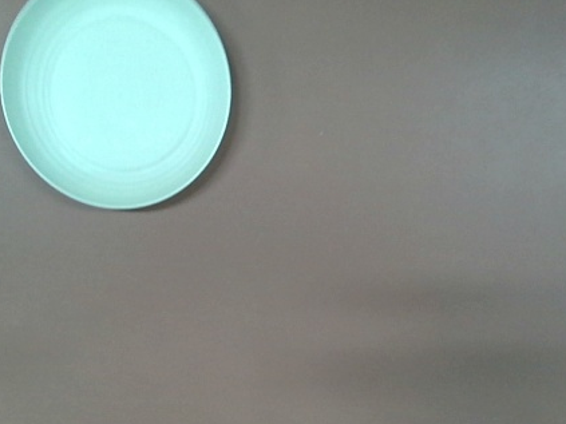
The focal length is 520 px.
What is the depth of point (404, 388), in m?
0.58
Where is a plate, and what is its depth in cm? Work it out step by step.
Pixel: (115, 71)
Edges: (0, 86), (230, 86)
Span in the image = 230 - 0 = 230 px
Real span: about 22.6 cm
Depth = focal length * real span / span in the image = 520 * 22.6 / 230 = 51.1 cm
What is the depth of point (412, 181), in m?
0.54
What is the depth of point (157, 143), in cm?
53.3
